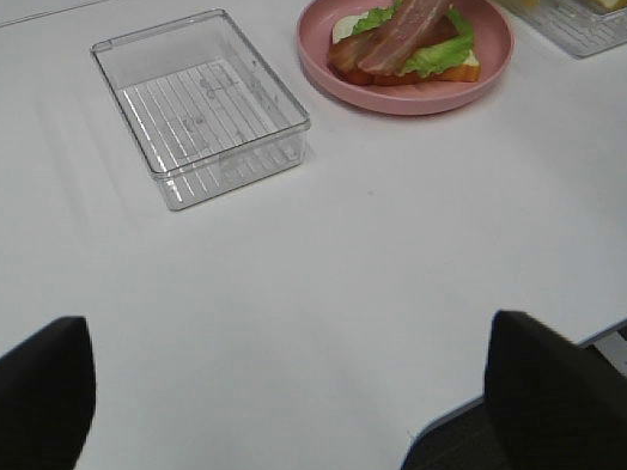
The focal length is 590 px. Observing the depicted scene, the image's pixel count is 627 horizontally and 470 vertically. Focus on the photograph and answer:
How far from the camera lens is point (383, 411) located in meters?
0.37

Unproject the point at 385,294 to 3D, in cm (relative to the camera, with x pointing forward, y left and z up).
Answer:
(42.0, -5.1, -4.2)

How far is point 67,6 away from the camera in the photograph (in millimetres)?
653

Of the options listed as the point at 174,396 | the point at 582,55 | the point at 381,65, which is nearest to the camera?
the point at 174,396

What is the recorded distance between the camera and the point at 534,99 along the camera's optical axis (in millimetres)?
550

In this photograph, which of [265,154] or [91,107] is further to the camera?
[91,107]

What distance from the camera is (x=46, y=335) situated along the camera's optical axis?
104mm

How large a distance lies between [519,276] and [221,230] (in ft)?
0.72

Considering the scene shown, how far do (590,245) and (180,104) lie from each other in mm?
367

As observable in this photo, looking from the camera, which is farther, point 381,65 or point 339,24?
point 339,24

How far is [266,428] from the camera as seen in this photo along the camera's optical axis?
36.3 cm

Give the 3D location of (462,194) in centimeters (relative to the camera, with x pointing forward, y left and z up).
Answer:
(47.8, -11.9, 3.3)

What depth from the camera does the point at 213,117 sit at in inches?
21.11

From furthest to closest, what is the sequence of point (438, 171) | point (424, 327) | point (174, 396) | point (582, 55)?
point (582, 55), point (438, 171), point (424, 327), point (174, 396)

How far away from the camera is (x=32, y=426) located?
3.72 inches

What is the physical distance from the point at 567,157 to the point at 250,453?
34.9 centimetres

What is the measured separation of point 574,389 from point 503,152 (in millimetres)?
442

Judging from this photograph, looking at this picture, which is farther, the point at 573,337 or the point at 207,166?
the point at 207,166

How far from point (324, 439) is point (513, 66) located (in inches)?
16.06

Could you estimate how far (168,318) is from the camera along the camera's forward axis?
1.338ft

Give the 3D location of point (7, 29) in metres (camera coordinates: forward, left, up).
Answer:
(0.625, 0.334, 0.225)

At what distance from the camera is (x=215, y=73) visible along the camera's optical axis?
1.889 feet

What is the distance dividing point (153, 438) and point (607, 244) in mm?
343
